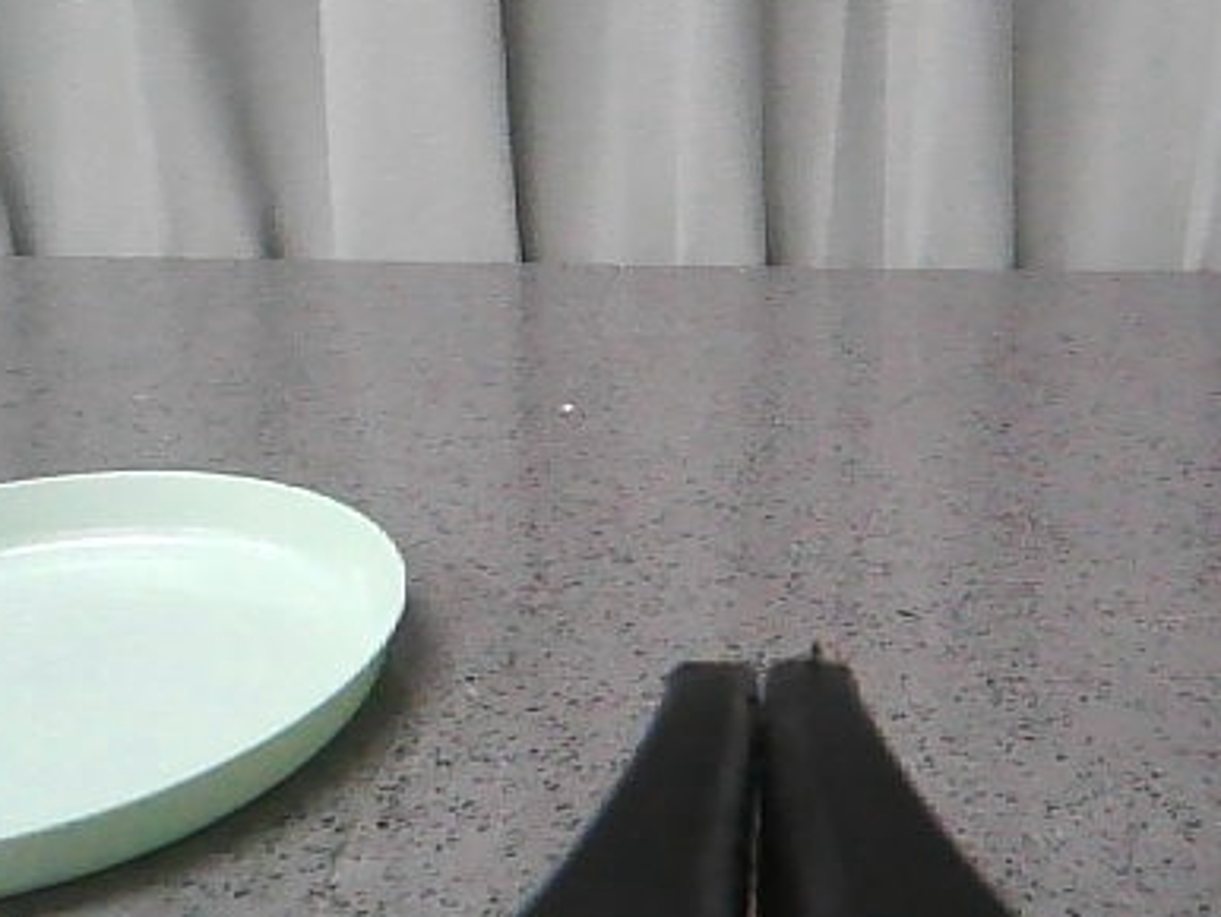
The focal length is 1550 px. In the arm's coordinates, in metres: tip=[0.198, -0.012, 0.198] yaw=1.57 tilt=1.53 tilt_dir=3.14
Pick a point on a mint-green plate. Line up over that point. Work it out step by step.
Mint-green plate: pixel (23, 684)
Where the gripper would land: (761, 770)
Offset right in the image ~ -0.168 m
Offset up in the image ~ 0.220 m
Image right, in the arm's axes = (cos(yaw), sin(yaw)) = (cos(1.57), sin(1.57)) = (0.001, 1.000)
Image up, in the arm's axes = (-sin(yaw), cos(yaw)) = (-1.000, 0.001)
Move = offset right * image right + offset up * image up = -0.168 * (0.001, 1.000) + 0.220 * (-1.000, 0.001) = (-0.220, -0.168) m
New position = tip + move = (0.198, -0.012) + (-0.220, -0.168) = (-0.022, -0.180) m
Length of the move = sqrt((-0.220)**2 + (-0.168)**2) = 0.277 m
Lined up before moving (within 0.02 m)? 0.277 >= 0.02, so no
